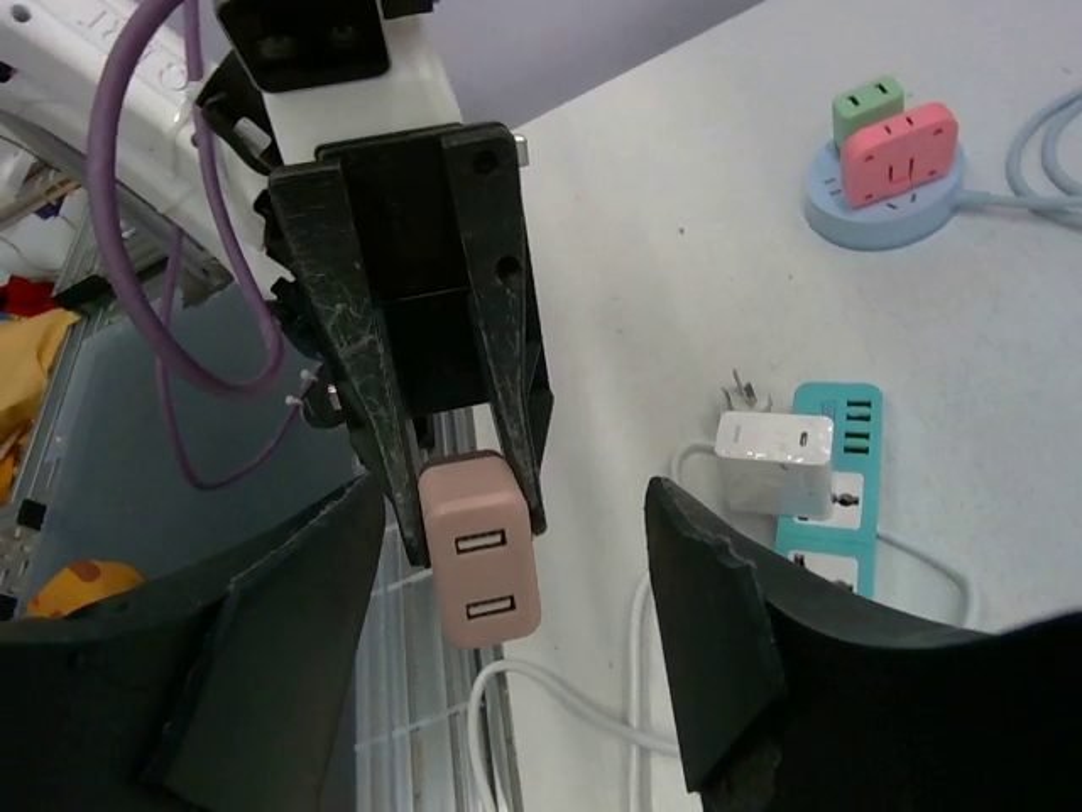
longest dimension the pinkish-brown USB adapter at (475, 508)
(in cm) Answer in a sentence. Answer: A ruler laid along the pinkish-brown USB adapter at (475, 508) would read about 5cm.
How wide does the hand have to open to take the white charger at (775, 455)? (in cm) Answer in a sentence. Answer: The white charger at (775, 455) is approximately 5cm in width.
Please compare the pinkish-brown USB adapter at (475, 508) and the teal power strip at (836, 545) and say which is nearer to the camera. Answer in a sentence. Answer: Of the pinkish-brown USB adapter at (475, 508) and the teal power strip at (836, 545), the lower depth value goes to the pinkish-brown USB adapter.
